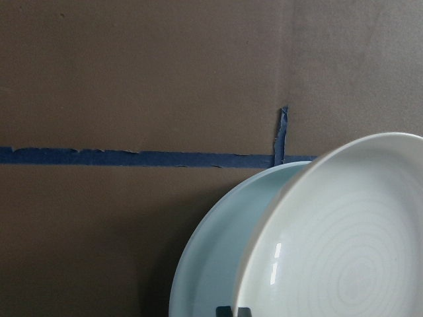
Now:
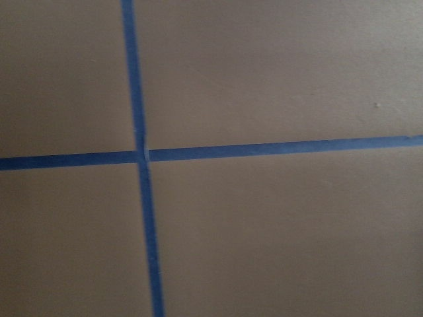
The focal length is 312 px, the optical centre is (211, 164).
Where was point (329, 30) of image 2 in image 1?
out of view
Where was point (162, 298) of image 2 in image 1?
out of view
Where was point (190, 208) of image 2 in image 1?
out of view
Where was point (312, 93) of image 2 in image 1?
out of view
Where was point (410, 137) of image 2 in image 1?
[14, 153]
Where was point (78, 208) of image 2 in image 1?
out of view
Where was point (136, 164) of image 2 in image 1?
out of view
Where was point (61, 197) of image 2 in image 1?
out of view
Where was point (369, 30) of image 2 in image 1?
out of view
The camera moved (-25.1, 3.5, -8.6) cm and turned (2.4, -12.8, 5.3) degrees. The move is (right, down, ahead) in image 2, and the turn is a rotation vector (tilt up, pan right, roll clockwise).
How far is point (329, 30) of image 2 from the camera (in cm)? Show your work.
In image 1: out of view, so can't triangulate
Depth ≈ 27.4 cm
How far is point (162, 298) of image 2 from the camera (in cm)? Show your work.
In image 1: out of view, so can't triangulate
Depth ≈ 26.7 cm
